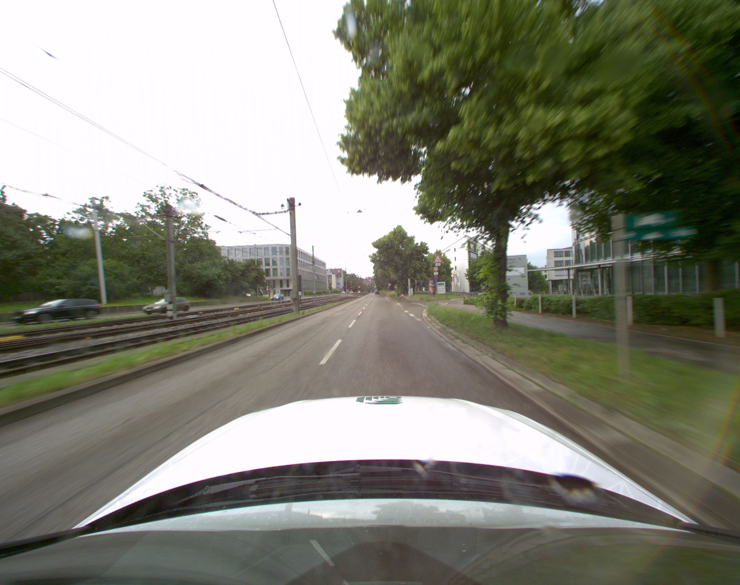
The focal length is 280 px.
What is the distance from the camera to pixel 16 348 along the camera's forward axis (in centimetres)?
878

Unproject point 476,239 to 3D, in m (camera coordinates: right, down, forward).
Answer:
(3.21, -1.61, 8.74)

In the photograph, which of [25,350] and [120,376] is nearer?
[120,376]

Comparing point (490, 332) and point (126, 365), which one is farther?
point (490, 332)

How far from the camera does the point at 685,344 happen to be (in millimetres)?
6492

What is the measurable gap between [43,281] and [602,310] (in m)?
55.2

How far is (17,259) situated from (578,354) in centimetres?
4323

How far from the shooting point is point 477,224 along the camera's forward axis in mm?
9346

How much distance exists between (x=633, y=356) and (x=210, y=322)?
18.5 metres

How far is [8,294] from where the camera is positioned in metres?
26.8

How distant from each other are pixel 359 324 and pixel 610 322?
32.2ft

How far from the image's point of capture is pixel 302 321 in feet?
47.8

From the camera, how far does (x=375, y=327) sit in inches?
465

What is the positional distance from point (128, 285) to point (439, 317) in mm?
41239

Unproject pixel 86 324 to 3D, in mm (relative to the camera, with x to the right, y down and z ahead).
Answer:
(-17745, 2011, 17052)

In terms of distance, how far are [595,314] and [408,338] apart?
815cm

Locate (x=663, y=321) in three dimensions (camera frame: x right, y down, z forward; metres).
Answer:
(9.26, 0.98, 8.89)

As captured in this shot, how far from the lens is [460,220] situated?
8.49 m

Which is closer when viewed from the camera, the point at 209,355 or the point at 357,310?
the point at 209,355

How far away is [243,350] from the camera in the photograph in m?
7.68

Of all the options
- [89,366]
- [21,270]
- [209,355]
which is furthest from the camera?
[21,270]

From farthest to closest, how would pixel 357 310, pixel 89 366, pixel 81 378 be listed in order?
pixel 357 310 → pixel 89 366 → pixel 81 378

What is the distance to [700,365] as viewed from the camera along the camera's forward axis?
455cm
